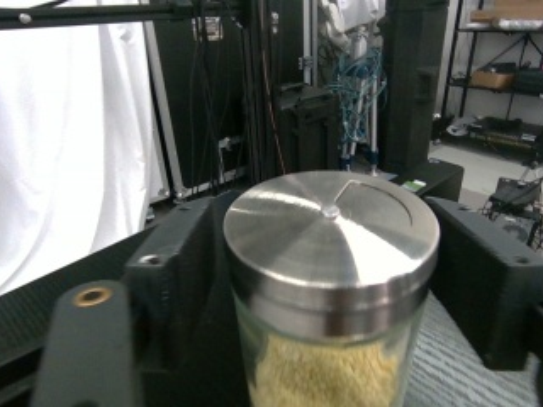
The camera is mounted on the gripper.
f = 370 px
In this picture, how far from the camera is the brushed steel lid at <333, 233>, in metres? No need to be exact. 0.08
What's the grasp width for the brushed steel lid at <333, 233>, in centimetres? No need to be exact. 4
